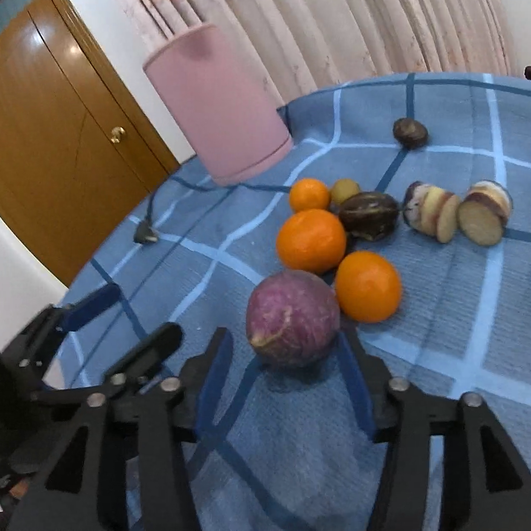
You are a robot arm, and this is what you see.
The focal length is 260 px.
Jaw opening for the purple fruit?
Around 0.043 meters
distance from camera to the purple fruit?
Around 0.106 meters
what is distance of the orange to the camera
Around 0.120 meters
